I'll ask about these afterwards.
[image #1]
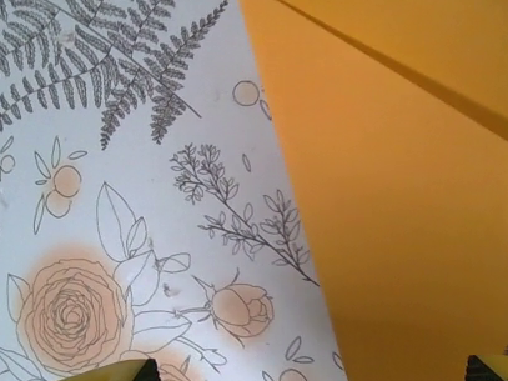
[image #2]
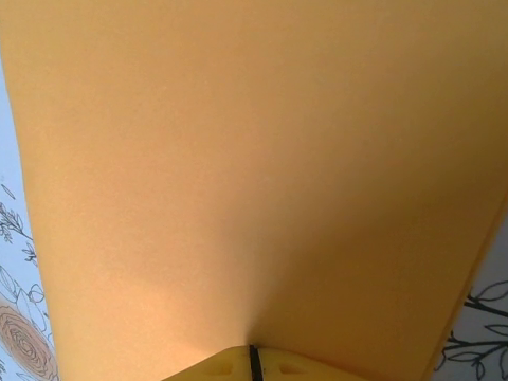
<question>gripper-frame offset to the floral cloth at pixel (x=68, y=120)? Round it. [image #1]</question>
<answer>8 cm left, 3 cm up, 9 cm forward</answer>
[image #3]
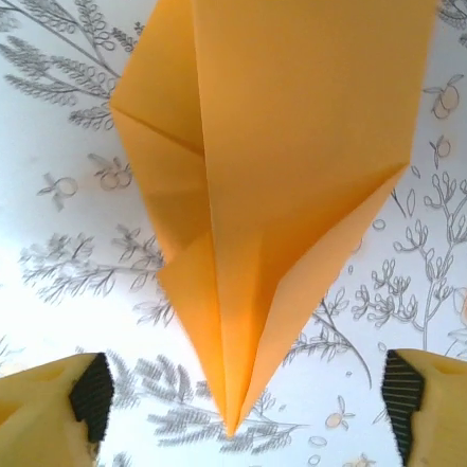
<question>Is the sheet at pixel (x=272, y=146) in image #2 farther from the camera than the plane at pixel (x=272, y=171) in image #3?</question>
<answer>Nope</answer>
